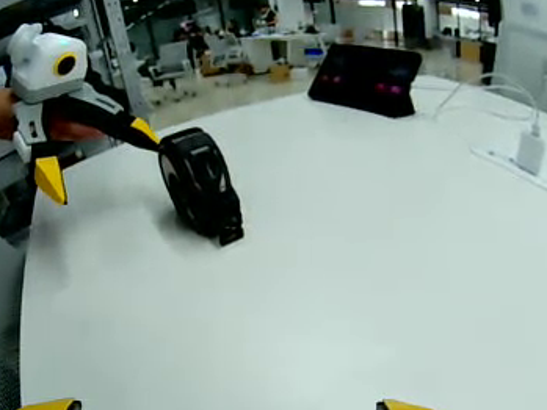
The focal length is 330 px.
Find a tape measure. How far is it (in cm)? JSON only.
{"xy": [195, 169], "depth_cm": 26.9}
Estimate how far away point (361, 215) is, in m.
0.277
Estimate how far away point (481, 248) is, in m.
0.215
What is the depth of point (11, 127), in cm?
30.2
